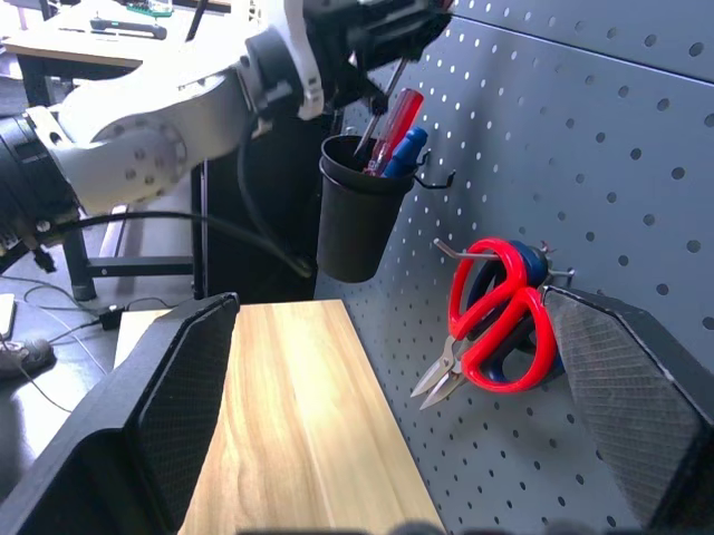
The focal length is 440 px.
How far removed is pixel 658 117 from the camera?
199 millimetres

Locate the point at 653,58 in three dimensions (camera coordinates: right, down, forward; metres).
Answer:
(0.139, -0.096, 0.200)

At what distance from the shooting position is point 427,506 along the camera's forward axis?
0.41m

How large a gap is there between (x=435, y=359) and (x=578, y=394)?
31.3 cm

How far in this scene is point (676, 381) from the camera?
65mm

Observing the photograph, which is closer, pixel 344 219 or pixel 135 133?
pixel 135 133

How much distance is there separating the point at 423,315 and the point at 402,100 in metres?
0.19

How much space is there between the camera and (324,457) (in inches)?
17.07

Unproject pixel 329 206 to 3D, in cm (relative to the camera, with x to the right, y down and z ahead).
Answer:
(-1.8, -5.1, 36.6)

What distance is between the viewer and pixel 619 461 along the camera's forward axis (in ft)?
0.25

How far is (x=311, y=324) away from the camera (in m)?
0.60

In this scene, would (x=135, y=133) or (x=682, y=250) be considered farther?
(x=135, y=133)

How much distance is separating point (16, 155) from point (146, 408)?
22.8cm

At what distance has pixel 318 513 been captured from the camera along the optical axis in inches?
15.20

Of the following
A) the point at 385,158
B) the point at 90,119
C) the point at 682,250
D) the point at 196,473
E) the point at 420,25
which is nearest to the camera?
the point at 196,473

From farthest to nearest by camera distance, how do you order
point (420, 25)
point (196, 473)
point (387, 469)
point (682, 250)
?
point (387, 469) > point (420, 25) > point (682, 250) > point (196, 473)

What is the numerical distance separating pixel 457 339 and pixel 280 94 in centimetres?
18.3

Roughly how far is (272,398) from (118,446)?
1.464 ft

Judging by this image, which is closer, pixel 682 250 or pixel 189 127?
pixel 682 250

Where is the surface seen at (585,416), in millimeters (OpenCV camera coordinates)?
(48, 30, 89)

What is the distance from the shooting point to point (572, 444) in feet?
0.82

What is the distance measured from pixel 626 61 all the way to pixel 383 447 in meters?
0.39

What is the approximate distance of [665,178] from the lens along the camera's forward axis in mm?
196
